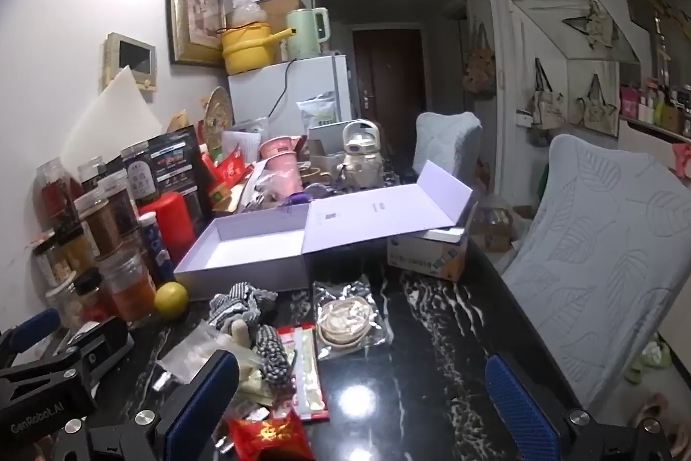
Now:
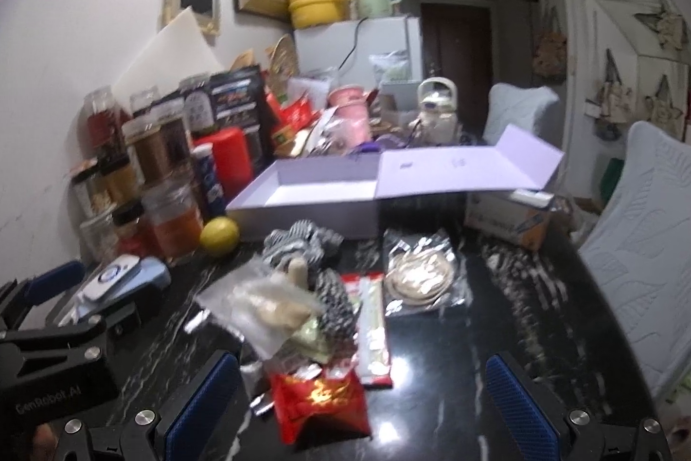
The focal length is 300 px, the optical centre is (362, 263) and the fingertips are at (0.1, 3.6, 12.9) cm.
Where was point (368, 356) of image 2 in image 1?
[305, 396]
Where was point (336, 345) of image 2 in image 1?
[278, 391]
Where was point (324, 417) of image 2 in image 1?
[273, 450]
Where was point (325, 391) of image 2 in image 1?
[271, 429]
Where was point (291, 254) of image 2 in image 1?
[232, 316]
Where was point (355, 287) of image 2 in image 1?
[290, 337]
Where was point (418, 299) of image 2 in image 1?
[344, 343]
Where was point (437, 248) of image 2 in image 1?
[359, 295]
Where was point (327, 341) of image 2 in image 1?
[270, 387]
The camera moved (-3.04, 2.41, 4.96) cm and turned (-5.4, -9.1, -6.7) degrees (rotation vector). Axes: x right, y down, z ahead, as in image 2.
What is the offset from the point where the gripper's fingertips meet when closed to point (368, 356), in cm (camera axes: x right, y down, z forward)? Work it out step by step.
Same point in image 1: (305, 396)
Lens distortion: too large to triangulate
Estimated depth ~ 24.5 cm
Right of the camera ~ 0.5 cm
Down from the camera ~ 7.9 cm
Offset = (right, down, depth) - fingertips = (0.5, 7.9, 24.5) - (0.1, 3.6, 12.9) = (0.4, 4.3, 11.6) cm
Would the fingertips close on that exact spot? no
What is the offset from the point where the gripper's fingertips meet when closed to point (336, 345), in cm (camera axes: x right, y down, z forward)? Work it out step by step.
Same point in image 1: (278, 391)
Lens distortion: too large to triangulate
Estimated depth ~ 24.7 cm
Right of the camera ~ -2.2 cm
Down from the camera ~ 7.0 cm
Offset = (right, down, depth) - fingertips = (-2.2, 7.0, 24.7) - (0.1, 3.6, 12.9) = (-2.3, 3.4, 11.8) cm
Would the fingertips close on that exact spot? no
